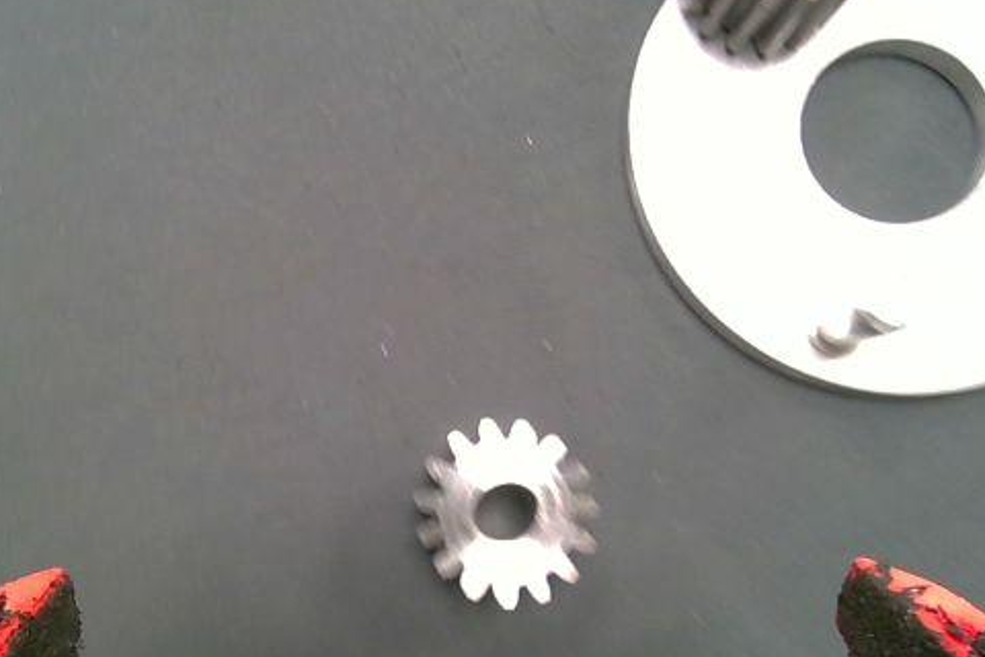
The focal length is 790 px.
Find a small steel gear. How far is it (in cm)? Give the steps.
Pixel: (505, 512)
Edges: (457, 577), (564, 444)
Apparent size = sqrt((564 - 457)^2 + (577 - 444)^2) = 171 px
Actual size ≈ 4.1 cm
Distance from the camera = focal length * actual size / apparent size = 790 * 4.1 / 171 = 18.9 cm
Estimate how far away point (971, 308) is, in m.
0.199
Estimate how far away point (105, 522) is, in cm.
20.6
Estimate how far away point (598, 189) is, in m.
0.211
